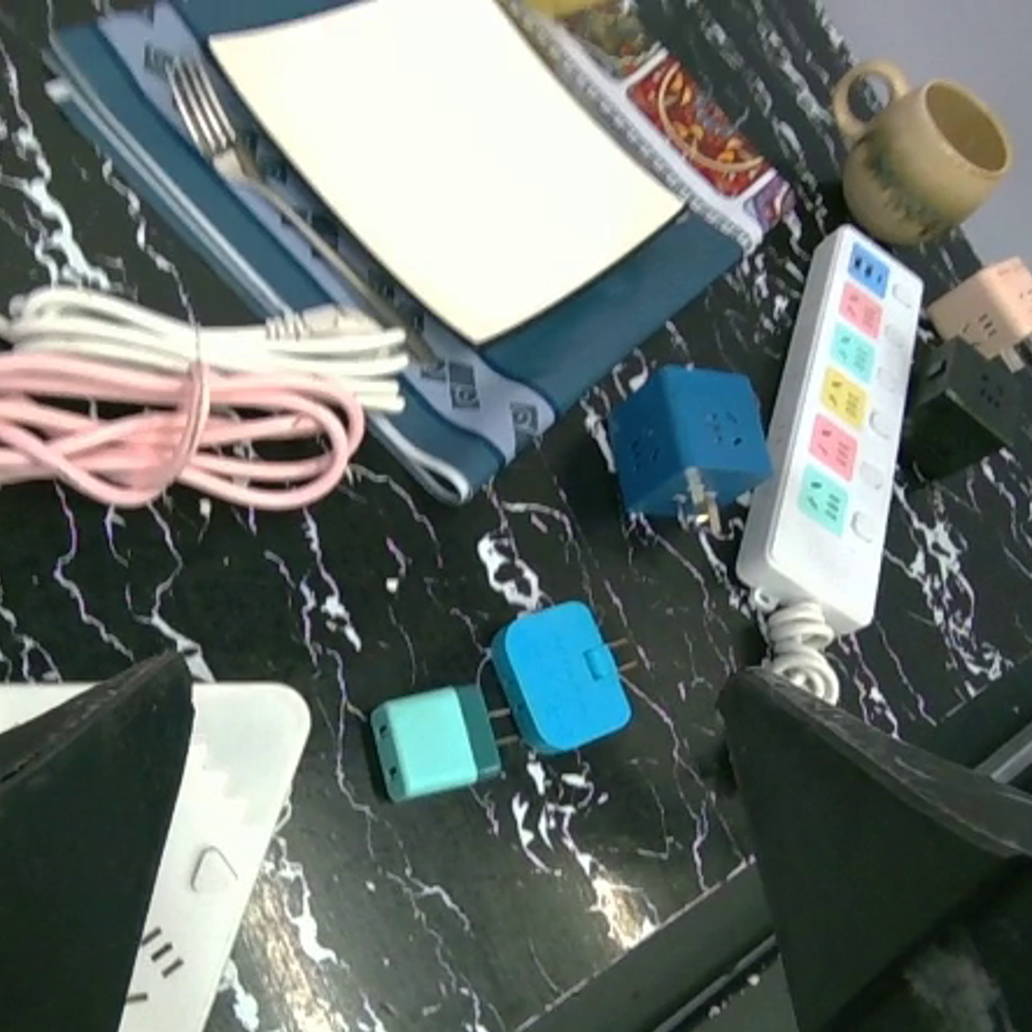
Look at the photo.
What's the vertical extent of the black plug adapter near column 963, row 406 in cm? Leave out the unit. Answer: 6.2
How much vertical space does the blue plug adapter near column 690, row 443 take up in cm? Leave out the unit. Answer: 6.0
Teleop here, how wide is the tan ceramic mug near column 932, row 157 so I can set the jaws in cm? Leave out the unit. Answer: 11.4
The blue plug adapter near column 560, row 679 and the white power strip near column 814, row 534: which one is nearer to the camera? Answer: blue plug adapter
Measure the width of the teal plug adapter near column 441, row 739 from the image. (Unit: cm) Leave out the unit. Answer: 4.9
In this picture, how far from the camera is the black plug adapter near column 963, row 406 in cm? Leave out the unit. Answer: 56.8
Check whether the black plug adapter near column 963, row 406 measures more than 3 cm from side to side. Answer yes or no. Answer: yes
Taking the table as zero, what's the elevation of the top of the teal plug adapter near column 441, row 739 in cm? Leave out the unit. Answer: 2.8
